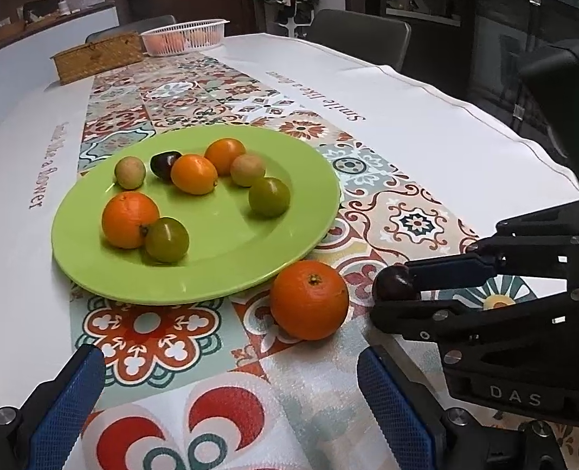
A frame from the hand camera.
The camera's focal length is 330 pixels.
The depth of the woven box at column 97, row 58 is 71.9 centimetres.
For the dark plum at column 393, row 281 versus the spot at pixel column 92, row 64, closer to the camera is the dark plum at column 393, row 281.
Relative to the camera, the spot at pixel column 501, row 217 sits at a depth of 25.4 centimetres.
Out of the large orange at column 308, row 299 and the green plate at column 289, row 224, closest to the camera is the large orange.
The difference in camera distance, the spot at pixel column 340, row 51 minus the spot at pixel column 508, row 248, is 60.8 centimetres.
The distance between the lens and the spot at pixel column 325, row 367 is 15.6 centimetres.
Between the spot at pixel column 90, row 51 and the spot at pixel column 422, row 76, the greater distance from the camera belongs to the spot at pixel column 422, row 76.
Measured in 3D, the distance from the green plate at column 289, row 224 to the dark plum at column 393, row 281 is 7.8 centimetres.
